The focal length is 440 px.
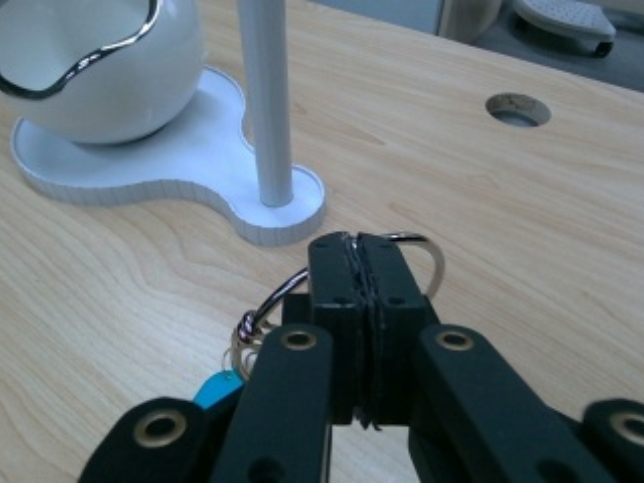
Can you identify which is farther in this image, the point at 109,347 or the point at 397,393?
the point at 109,347

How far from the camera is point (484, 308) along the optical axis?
8.88 inches

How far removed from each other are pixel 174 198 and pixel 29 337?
0.113 meters

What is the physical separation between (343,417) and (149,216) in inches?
8.84

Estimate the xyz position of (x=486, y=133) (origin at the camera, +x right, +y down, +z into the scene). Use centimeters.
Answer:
(12.2, -8.0, 32.8)

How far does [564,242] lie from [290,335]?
0.771 feet

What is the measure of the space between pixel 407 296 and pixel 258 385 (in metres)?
0.035

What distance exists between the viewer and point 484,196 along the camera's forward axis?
282 mm

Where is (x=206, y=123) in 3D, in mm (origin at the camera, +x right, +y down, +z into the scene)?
(-84, -85, 314)

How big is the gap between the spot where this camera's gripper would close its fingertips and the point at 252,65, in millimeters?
124

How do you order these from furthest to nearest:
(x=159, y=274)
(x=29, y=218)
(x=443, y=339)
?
(x=29, y=218), (x=159, y=274), (x=443, y=339)

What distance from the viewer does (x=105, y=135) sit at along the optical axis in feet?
0.874

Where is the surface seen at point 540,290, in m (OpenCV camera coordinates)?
(0.115, 0.026, 0.233)

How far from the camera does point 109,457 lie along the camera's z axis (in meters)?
0.051

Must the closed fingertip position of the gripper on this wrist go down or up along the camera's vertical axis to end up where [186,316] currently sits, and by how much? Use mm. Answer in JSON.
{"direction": "down", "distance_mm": 32}

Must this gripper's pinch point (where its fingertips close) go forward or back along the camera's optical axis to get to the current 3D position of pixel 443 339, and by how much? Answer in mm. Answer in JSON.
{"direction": "back", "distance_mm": 40}

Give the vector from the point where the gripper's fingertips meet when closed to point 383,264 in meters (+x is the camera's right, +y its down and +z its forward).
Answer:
(0.007, -0.001, -0.018)

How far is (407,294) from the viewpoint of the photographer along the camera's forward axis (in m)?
0.083

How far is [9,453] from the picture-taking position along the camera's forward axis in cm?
17.8

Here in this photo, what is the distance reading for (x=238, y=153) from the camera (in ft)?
0.953

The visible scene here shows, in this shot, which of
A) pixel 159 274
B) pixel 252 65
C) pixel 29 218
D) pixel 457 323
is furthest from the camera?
pixel 29 218

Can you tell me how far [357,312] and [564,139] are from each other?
30.9cm

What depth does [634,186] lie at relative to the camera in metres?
0.289

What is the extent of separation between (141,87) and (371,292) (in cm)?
22.1

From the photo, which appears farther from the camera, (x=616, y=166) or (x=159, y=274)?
(x=616, y=166)

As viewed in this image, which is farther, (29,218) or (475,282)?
(29,218)

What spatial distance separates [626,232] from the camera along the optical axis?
10.28 inches
